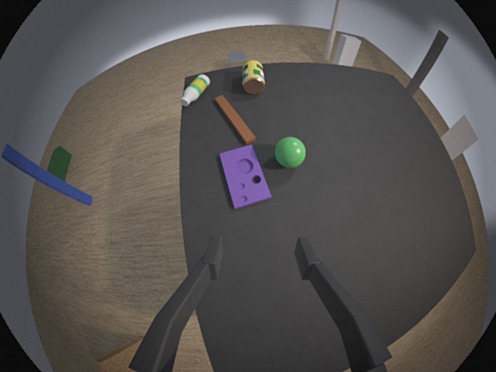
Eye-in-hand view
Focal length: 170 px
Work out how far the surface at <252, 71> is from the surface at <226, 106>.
5.4 in
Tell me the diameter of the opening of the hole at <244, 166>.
1.6 in
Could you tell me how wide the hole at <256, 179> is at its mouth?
0.8 in
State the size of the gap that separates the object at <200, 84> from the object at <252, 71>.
4.4 in
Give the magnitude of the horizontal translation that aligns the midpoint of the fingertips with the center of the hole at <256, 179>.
5.7 in
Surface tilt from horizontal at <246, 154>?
1 deg
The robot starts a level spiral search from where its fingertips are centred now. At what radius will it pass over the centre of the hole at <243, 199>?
4.1 in
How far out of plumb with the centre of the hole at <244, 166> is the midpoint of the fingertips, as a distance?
7.0 in
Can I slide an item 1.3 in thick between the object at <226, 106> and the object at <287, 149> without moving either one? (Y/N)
Y
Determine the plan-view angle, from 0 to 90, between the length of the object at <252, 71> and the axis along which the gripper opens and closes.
88 deg
